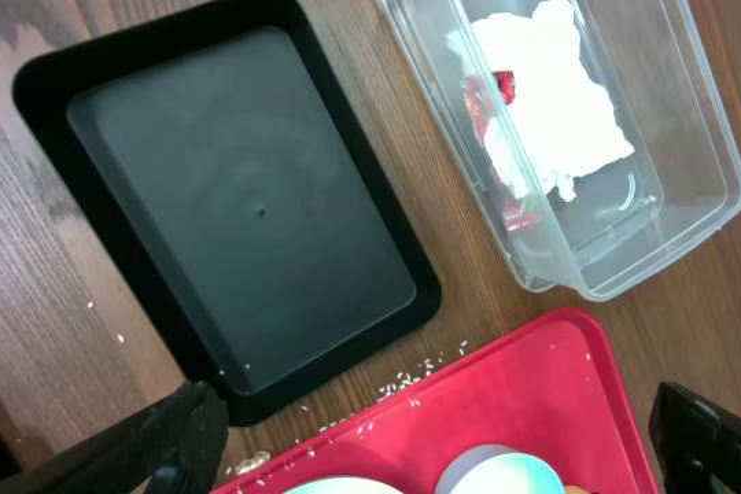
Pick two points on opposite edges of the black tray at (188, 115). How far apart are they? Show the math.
Actual size ~ 28.9 cm
Edge pixels: (140, 26), (344, 368)
Size in the image = sqrt((344 - 140)**2 + (368 - 26)**2) = 398 px
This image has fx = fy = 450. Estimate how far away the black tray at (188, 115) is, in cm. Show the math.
Depth = focal length * actual size / size in the image = 450 * 28.9 / 398 = 32.7 cm
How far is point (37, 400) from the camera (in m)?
0.30
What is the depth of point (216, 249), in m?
0.34
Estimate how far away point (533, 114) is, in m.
0.39
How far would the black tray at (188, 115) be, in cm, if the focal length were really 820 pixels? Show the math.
Depth = focal length * actual size / size in the image = 820 * 28.9 / 398 = 59.5 cm
